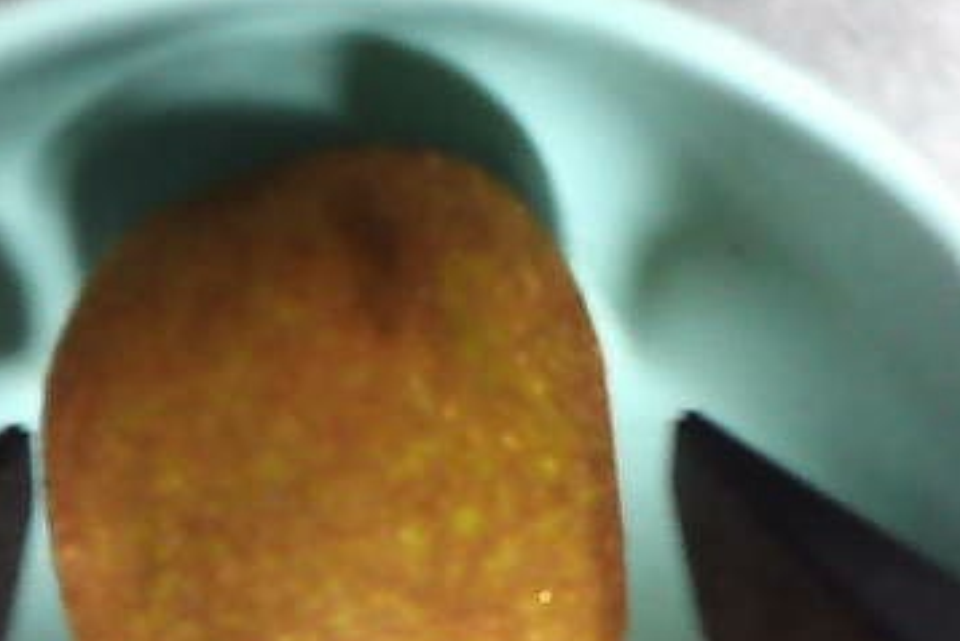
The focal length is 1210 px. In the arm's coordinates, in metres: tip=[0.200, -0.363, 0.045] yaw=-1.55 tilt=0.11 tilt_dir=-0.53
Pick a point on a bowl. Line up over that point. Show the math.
Bowl: pixel (819, 215)
Where the gripper would land: (368, 453)
Error right in the picture ≈ 0.046 m
Error up in the picture ≈ 0.022 m
Picture right, in the arm's axes = (cos(yaw), sin(yaw)) = (cos(-1.55), sin(-1.55)) = (0.021, -1.000)
Picture up, in the arm's axes = (-sin(yaw), cos(yaw)) = (1.000, 0.021)
Move = error right × picture right + error up × picture up = 0.046 × (0.021, -1.000) + 0.022 × (1.000, 0.021) = (0.023, -0.046) m
New position = tip + move = (0.200, -0.363) + (0.023, -0.046) = (0.223, -0.409) m
Distance to move = √(0.023² + (-0.046)²) = 0.051 m
Already lined up (within 0.02 m)? 0.051 ≥ 0.02, so no
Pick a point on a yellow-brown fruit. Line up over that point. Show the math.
Yellow-brown fruit: pixel (339, 451)
Where the gripper would land: (368, 453)
Error right in the picture ≈ -0.004 m
Error up in the picture ≈ 0.014 m
Picture right, in the arm's axes = (cos(yaw), sin(yaw)) = (cos(-1.55), sin(-1.55)) = (0.021, -1.000)
Picture up, in the arm's axes = (-sin(yaw), cos(yaw)) = (1.000, 0.021)
Move = error right × picture right + error up × picture up = -0.004 × (0.021, -1.000) + 0.014 × (1.000, 0.021) = (0.014, 0.004) m
New position = tip + move = (0.200, -0.363) + (0.014, 0.004) = (0.214, -0.359) m
Distance to move = √(0.014² + 0.004²) = 0.015 m
Already lined up (within 0.02 m)? 0.015 < 0.02, so yes
